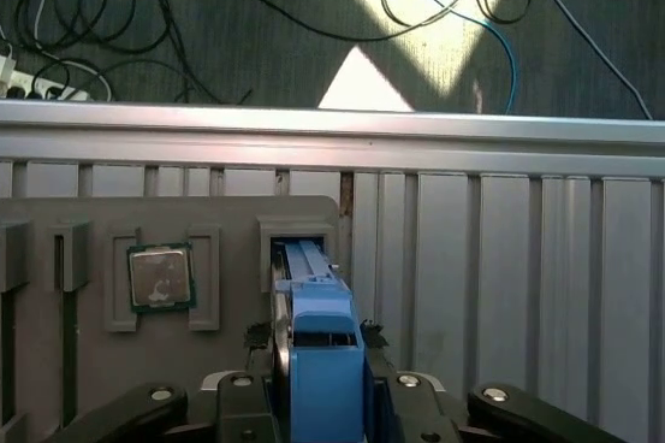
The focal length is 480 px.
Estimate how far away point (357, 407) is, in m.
0.128
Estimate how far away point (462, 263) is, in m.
0.294
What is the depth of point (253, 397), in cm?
10.4
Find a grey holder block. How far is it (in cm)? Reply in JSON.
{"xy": [77, 254], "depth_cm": 26.1}
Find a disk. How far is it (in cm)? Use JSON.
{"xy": [316, 329], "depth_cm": 13.8}
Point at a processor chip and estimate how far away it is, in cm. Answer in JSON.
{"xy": [161, 279], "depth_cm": 26.7}
